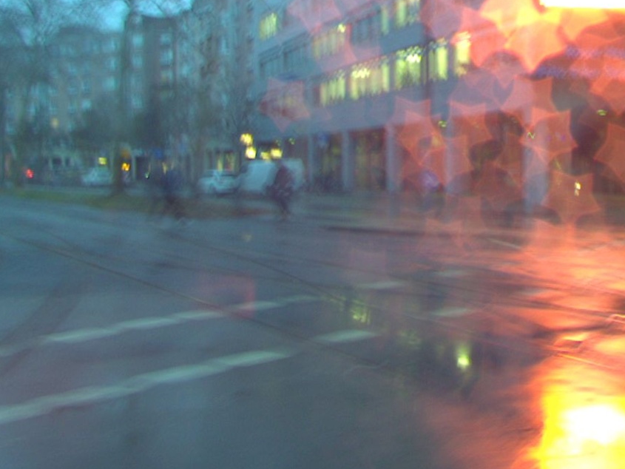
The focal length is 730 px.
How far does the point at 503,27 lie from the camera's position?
101 feet

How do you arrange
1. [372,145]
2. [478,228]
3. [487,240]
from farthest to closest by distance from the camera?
[372,145] → [478,228] → [487,240]

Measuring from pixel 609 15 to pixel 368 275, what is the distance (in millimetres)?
23538

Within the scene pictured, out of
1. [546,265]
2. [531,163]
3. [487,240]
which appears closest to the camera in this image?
[546,265]

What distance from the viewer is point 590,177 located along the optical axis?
1380 inches

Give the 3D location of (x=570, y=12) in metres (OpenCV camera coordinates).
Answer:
(10.44, -8.60, 28.81)

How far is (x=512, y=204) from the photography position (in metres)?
29.4

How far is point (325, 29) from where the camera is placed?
1899 inches

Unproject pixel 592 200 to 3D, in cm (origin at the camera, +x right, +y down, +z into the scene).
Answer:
(1191, -138, 3098)

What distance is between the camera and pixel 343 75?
4584cm

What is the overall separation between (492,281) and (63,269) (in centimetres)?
636

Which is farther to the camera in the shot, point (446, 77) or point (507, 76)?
point (446, 77)

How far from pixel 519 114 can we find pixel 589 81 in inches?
199

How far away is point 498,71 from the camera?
31.1 m

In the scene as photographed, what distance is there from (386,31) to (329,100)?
903cm

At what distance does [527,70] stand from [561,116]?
9.25 metres

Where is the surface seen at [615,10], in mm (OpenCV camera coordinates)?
(12300, -8727, 28929)

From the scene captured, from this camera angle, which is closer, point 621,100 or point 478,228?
point 478,228

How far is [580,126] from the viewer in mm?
39819

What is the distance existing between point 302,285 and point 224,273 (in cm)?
168

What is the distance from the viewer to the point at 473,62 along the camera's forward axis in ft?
109

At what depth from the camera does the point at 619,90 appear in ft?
96.1

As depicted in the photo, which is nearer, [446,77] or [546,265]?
[546,265]
